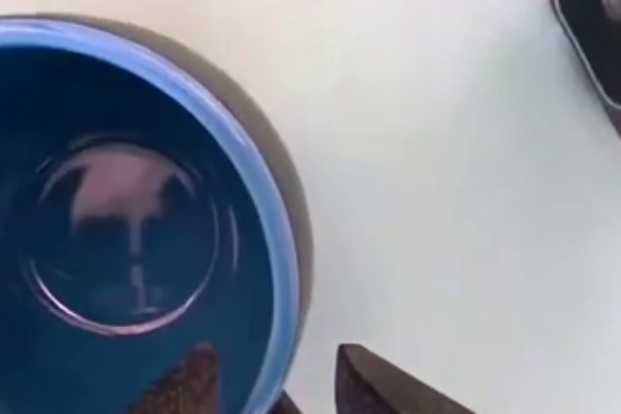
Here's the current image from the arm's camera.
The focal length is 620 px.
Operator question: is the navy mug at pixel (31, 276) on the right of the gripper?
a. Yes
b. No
b
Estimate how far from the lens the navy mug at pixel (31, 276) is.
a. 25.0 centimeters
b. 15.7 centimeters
b
